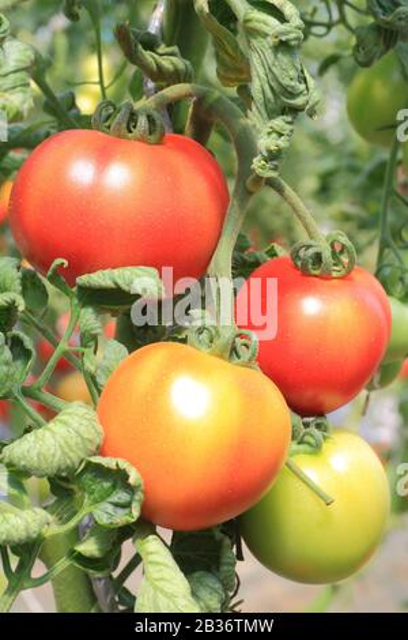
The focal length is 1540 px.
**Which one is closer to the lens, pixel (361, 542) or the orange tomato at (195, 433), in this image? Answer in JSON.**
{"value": "orange tomato at (195, 433)"}

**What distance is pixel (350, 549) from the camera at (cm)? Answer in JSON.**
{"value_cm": 65}

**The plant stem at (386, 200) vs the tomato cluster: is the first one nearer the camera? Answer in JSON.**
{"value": false}

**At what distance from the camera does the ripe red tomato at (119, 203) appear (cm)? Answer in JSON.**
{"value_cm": 59}

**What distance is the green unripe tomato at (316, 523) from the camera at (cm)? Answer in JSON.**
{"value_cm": 64}

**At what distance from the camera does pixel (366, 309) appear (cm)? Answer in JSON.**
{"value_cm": 64}

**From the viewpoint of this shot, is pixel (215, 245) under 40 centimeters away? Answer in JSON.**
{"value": false}

